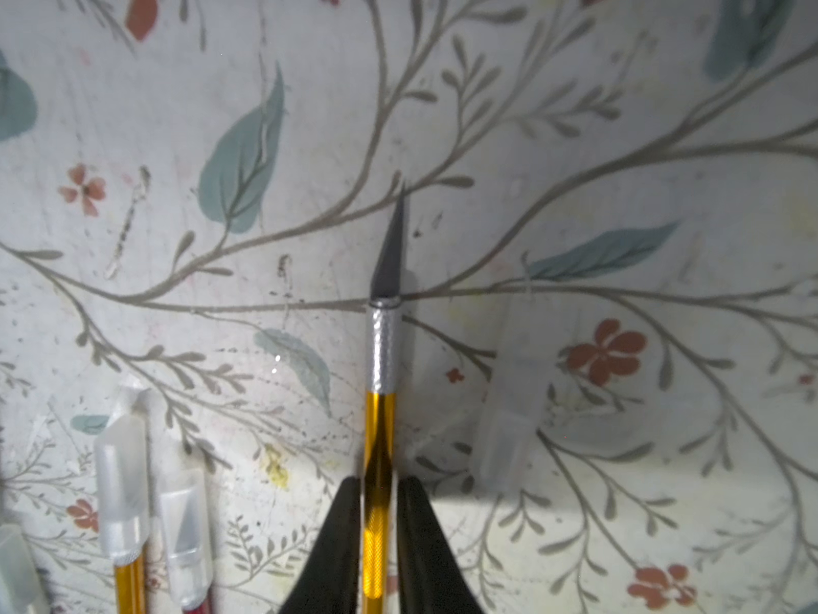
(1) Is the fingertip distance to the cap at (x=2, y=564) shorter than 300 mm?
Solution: yes
